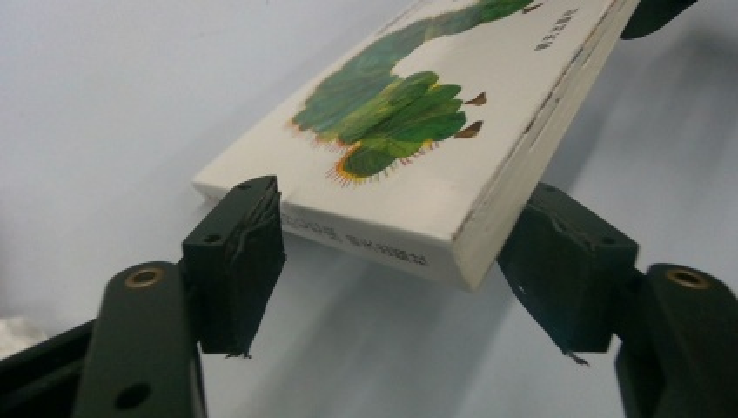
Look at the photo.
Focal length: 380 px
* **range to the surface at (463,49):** 15 centimetres
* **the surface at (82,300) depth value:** 14 centimetres
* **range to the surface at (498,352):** 14 centimetres
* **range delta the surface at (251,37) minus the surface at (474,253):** 14 centimetres
